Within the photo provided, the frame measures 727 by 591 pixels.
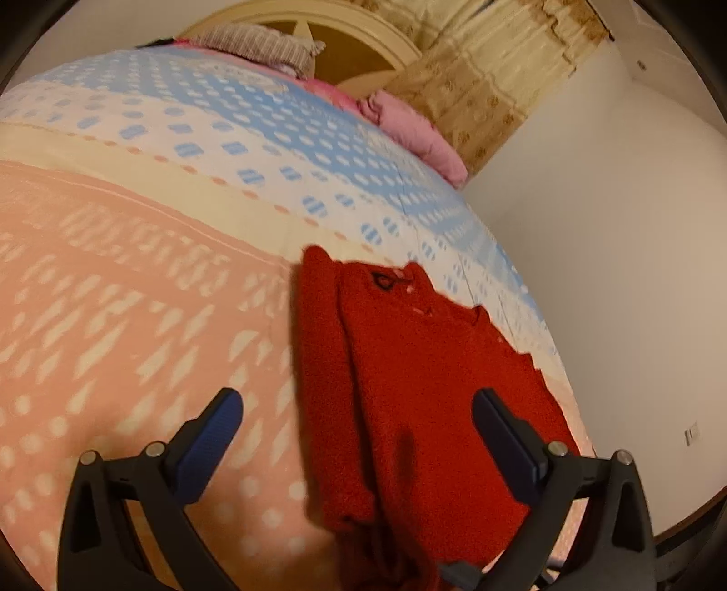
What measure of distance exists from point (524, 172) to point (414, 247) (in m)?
1.95

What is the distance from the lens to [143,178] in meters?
0.15

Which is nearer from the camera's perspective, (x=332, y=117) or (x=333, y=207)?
(x=333, y=207)

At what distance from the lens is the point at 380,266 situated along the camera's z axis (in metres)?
0.25

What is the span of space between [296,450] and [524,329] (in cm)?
52.1

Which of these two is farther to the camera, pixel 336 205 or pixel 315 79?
pixel 315 79

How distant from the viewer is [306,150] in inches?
14.31

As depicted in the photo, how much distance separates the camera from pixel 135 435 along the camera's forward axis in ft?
0.27

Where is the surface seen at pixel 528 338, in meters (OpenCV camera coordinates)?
(0.348, 0.056, 0.477)

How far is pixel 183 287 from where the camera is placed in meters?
0.14

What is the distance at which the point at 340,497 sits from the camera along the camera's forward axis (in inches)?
3.98

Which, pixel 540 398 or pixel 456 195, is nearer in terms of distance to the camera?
pixel 540 398

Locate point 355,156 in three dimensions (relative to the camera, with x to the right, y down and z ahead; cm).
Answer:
(0.1, -30.4, 48.7)

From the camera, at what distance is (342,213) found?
0.29 meters

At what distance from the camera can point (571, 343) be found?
45.54 inches

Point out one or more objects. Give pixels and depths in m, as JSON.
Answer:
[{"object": "bedspread", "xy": [136, 296], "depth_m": 0.115}]

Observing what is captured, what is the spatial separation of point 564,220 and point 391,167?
4.930 feet

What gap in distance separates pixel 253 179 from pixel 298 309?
0.15 m
